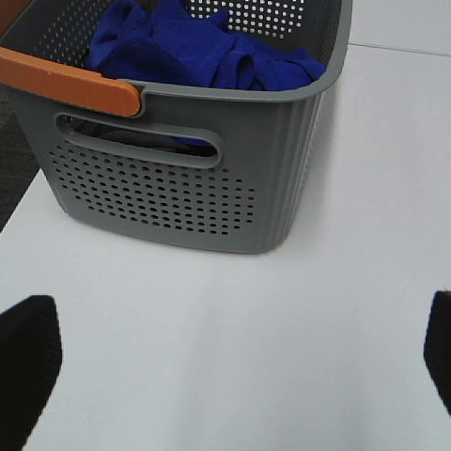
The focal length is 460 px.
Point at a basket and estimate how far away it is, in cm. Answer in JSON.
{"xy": [178, 196], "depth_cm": 37.0}
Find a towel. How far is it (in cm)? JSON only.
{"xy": [197, 52], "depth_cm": 47.9}
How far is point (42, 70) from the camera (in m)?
0.29
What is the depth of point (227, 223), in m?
0.39
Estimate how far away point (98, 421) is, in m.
0.34
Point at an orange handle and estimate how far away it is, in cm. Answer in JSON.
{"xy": [49, 80], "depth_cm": 29.2}
